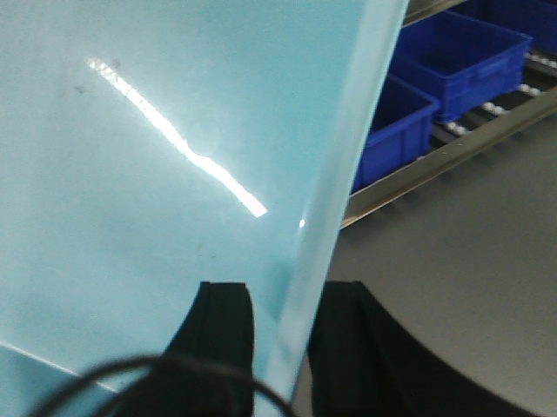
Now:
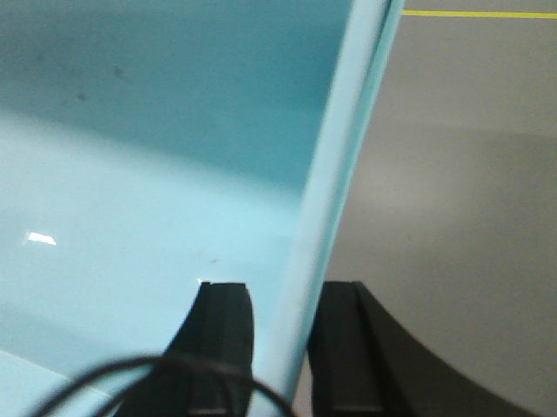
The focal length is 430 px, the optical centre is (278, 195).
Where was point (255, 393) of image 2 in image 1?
[256, 394]
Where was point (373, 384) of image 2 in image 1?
on the gripper
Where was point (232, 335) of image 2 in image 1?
on the gripper
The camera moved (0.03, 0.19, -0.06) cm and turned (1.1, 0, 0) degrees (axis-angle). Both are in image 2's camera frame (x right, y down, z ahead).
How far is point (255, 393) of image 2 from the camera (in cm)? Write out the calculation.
Same point in image 1: (256, 394)
Lens distortion: small
Without the rotation = (256, 394) rotated by (-1.1, 0, 0) degrees = (256, 404)
Disparity in y = 404 - 393 = 11 px
Pixels from centre = 404 - 195 = 209 px
Depth = (focal length * move down - pixels from centre * move ahead) / disparity = (430 * 0.19 - 209 * (-0.06)) / 11 = (81.7 - (-12.54)) / 11 = 94.24 / 11 = 8.6 cm
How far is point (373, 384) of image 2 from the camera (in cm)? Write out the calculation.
Same point in image 1: it moves with the camera, so can't triangulate
Depth by eye: about 7.9 cm
